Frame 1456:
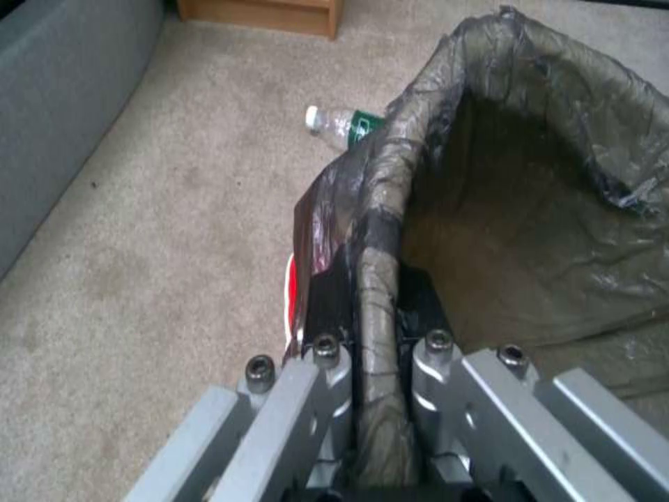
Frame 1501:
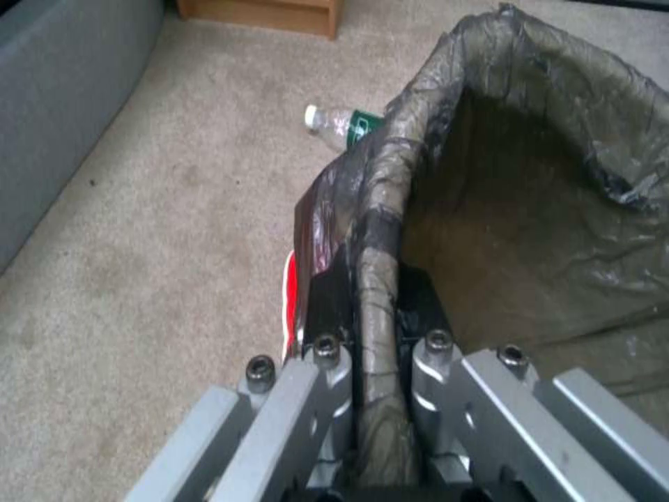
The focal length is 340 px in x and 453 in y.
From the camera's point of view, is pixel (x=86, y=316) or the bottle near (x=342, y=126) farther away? bottle near (x=342, y=126)
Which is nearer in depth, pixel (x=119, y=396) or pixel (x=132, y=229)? pixel (x=119, y=396)
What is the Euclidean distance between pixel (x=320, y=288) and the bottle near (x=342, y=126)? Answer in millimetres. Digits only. 524
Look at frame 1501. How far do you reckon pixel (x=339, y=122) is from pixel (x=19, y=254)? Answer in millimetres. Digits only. 522
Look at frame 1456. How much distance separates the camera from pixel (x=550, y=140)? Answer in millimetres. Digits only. 169
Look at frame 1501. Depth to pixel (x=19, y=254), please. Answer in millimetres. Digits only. 506
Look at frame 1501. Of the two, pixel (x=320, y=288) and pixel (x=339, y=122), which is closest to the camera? pixel (x=320, y=288)
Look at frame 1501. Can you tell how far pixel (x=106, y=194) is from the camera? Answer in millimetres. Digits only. 564
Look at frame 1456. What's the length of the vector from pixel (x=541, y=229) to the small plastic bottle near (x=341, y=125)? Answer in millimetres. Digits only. 467
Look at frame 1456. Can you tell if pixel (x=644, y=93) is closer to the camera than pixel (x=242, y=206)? Yes
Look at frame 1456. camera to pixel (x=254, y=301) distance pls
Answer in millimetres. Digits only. 488
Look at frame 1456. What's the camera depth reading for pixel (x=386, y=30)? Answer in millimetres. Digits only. 855
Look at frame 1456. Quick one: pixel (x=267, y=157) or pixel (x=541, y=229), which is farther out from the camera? pixel (x=267, y=157)
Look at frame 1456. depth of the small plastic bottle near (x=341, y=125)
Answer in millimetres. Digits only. 623
